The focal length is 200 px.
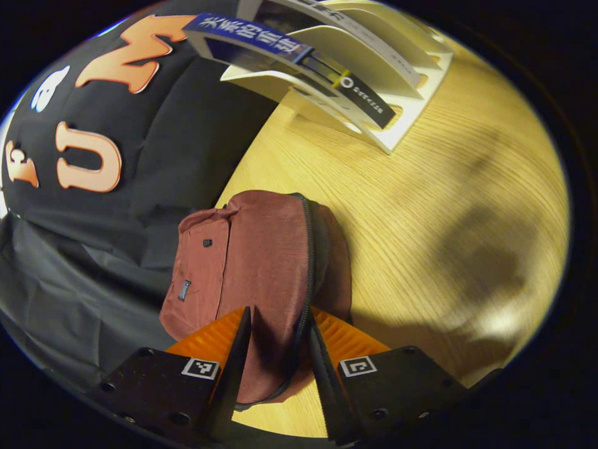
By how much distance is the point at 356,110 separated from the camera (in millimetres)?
164

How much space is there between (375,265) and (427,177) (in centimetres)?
9.5

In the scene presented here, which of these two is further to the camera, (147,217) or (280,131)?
(147,217)

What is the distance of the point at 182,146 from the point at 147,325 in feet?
2.412

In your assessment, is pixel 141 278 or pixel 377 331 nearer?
pixel 377 331

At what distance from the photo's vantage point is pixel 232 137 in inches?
22.34

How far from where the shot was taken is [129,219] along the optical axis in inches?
24.57

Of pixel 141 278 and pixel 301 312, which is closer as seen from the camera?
pixel 301 312

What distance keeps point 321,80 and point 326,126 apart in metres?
0.162

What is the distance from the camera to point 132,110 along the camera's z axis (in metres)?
0.318

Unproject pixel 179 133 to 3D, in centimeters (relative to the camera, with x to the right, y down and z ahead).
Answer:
(-34.7, -31.7, 46.1)

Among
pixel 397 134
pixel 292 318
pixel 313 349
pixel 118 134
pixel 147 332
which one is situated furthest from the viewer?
pixel 147 332

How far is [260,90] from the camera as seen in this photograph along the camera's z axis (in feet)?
0.754

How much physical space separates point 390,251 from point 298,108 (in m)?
0.248

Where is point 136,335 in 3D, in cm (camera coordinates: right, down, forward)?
(-58.9, 48.2, 44.6)

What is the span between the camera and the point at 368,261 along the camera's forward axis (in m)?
0.163

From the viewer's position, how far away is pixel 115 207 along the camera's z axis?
1.792ft

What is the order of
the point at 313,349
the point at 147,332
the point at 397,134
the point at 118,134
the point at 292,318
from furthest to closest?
the point at 147,332, the point at 118,134, the point at 397,134, the point at 292,318, the point at 313,349

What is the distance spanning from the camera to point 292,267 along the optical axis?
12.5 cm

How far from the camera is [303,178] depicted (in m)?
0.298

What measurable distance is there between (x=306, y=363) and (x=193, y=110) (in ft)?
2.150

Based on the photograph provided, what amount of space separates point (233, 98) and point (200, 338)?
64.3 centimetres

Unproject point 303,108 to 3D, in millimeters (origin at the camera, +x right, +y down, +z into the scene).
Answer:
(13, -180, 232)
